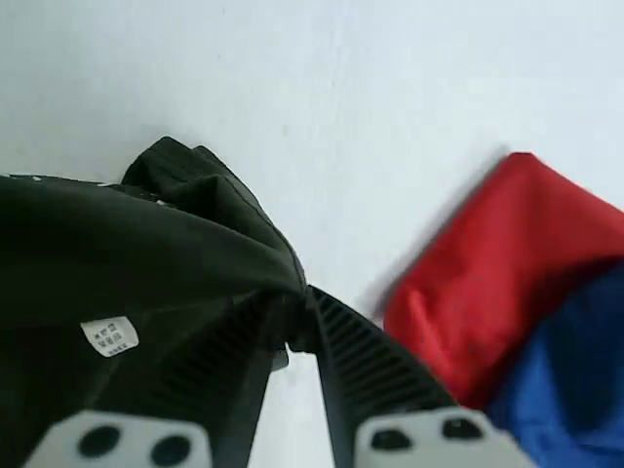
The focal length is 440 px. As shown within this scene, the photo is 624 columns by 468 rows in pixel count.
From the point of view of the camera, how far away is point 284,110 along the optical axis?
0.257m

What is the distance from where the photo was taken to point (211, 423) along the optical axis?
80 millimetres

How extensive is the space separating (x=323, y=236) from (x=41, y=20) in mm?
196

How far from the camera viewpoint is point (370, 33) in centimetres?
26.0

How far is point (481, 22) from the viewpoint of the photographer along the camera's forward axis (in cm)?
26.7

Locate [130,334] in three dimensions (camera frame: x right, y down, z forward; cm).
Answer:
(-10.2, 5.3, 23.4)

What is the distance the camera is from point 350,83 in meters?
0.260

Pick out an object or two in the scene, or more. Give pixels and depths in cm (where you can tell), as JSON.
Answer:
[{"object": "red shirt", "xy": [487, 284], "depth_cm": 24.5}, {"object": "blue shirt", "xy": [575, 380], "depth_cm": 23.5}, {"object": "dark shirt", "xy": [136, 245]}]

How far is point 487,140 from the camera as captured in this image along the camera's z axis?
0.272m

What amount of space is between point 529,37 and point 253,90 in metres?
0.172

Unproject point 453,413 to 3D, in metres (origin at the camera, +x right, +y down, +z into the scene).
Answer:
(0.024, 0.032, 0.079)

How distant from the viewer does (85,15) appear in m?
0.242

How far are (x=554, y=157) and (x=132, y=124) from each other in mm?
254

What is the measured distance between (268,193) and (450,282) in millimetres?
116

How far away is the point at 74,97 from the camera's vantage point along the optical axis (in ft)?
0.800
